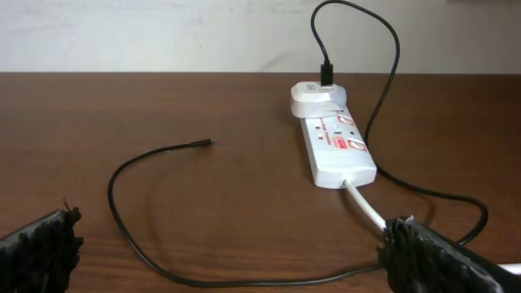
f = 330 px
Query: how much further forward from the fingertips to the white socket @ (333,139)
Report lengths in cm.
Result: Roughly 26.2 centimetres
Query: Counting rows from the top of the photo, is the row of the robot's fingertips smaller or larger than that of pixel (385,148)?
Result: Larger
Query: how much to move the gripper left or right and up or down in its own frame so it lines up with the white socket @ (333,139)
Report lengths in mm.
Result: Right 114 millimetres / down 120 millimetres
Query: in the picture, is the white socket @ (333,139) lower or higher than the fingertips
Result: Higher
